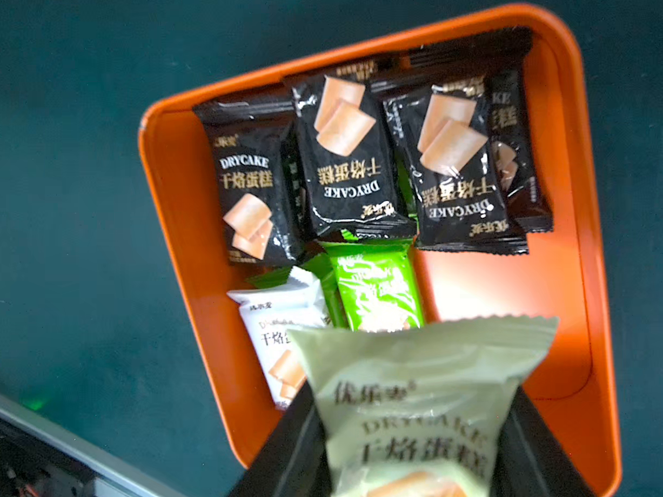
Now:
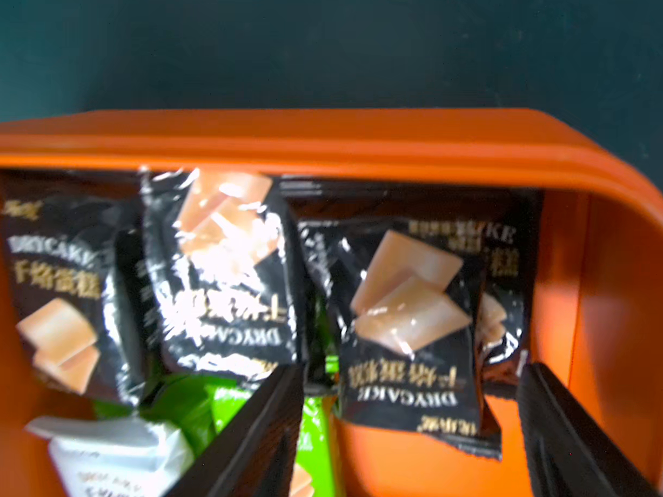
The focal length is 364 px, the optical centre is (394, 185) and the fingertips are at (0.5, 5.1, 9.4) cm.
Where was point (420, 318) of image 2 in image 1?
[458, 146]
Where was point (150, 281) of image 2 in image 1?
[300, 170]
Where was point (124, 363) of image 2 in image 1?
[286, 231]
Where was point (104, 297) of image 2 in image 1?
[274, 185]
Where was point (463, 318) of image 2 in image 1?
[484, 139]
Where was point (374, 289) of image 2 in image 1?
[429, 133]
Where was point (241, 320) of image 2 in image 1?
[355, 179]
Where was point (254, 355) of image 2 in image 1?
[364, 203]
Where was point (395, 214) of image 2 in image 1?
[435, 85]
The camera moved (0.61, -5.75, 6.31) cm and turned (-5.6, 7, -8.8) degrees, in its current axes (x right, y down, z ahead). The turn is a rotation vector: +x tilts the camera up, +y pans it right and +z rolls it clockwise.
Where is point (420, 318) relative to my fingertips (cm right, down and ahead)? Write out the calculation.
Match in image 1: (458, 146)
Lens distortion: small
Corrected for the turn = (458, 146) rotated by (5.6, -7, 8.8) degrees = (422, 117)
Parallax in y = 117 - 318 = -201 px
Pixels from centre = 117 - 185 = -68 px
Depth = (focal length * move down - pixels from centre * move ahead) / parallax = (364 * (-5.75) - (-68) * 6.31) / (-201) = (-2093 - (-429.08)) / (-201) = -1663.92 / (-201) = 8.3 cm
Right of the camera ≈ 0.6 cm
Down from the camera ≈ 2.8 cm
Offset = (right, down, depth) - fingertips = (0.6, 2.8, 8.3) - (0.5, 5.1, 9.4) = (0.1, -2.3, -1.1) cm
Between the fingers? no
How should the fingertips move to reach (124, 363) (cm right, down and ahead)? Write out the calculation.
Match in image 1: (286, 231)
Lens distortion: small
Corrected for the turn = (286, 231) rotated by (5.6, -7, 8.8) degrees = (233, 175)
Parallax in y = 175 - 363 = -188 px
Pixels from centre = 175 - 185 = -10 px
Depth = (focal length * move down - pixels from centre * move ahead) / parallax = (364 * (-5.75) - (-10) * 6.31) / (-188) = (-2093 - (-63.1)) / (-188) = -2029.9 / (-188) = 10.8 cm
Right of the camera ≈ -8.0 cm
Down from the camera ≈ 4.9 cm
Offset = (right, down, depth) - fingertips = (-8.0, 4.9, 10.8) - (0.5, 5.1, 9.4) = (-8.5, -0.2, 1.4) cm
Between the fingers? no
